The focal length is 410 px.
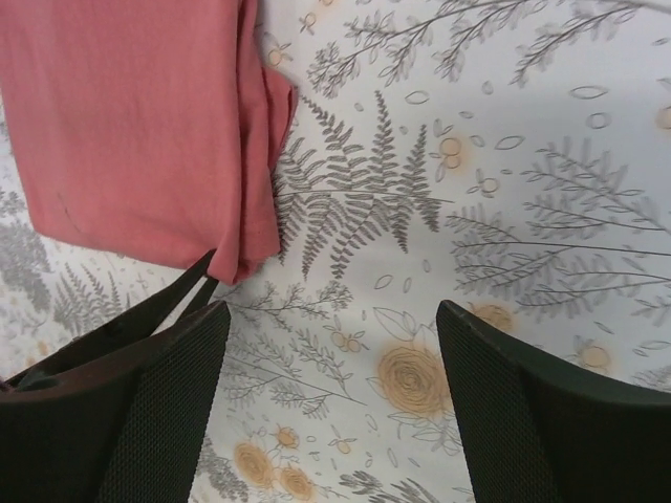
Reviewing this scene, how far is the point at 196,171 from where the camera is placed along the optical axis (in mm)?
232

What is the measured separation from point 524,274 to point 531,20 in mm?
101

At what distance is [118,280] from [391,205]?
26.3cm

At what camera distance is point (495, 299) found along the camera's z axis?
0.621 ft

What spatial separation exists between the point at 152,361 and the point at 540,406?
0.08m

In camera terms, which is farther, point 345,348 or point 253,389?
point 253,389

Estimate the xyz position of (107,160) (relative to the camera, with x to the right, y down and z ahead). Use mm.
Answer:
(-151, -63, 270)

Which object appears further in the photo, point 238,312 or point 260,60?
point 238,312

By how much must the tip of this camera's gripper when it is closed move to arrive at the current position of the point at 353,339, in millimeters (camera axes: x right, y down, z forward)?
(12, 29, 88)

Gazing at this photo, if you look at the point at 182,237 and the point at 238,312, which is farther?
the point at 238,312

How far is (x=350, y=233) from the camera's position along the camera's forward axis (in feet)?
0.72

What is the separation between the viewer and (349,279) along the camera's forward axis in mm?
228

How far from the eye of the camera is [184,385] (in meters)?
0.11

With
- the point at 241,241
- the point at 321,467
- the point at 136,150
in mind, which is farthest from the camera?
the point at 321,467

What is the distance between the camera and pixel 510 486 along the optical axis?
89mm

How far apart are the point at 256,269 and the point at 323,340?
61mm

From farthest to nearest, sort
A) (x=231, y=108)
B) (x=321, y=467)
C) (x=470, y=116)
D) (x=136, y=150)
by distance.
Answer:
(x=321, y=467) > (x=136, y=150) > (x=231, y=108) > (x=470, y=116)

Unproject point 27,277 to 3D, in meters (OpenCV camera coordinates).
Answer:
(-0.337, 0.023, 0.445)

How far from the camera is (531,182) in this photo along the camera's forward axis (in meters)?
0.17

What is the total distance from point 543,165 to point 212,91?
0.16 meters

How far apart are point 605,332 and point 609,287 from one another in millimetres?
20

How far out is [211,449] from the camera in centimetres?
34.4

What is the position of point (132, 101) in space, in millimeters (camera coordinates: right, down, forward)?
(-123, -94, 247)

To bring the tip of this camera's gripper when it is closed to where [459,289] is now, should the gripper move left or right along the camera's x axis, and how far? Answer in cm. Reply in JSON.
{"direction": "right", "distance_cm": 6.1}

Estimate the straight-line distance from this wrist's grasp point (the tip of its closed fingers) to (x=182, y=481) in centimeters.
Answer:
7.0

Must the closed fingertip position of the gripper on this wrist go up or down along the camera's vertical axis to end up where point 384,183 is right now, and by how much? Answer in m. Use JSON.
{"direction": "up", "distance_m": 0.055}

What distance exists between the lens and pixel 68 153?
28.9cm
